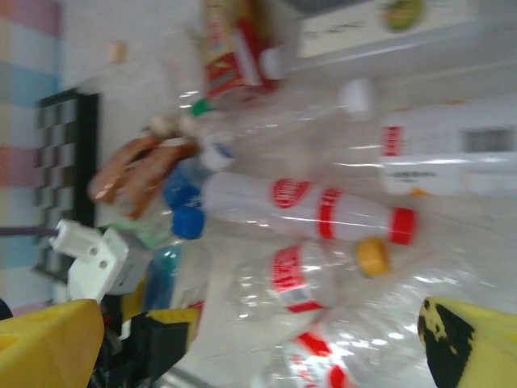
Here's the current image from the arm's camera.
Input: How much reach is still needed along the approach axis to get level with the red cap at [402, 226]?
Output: 14.5 cm.
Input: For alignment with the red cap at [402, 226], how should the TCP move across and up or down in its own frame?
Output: Right 11.4 cm, down 6.0 cm.
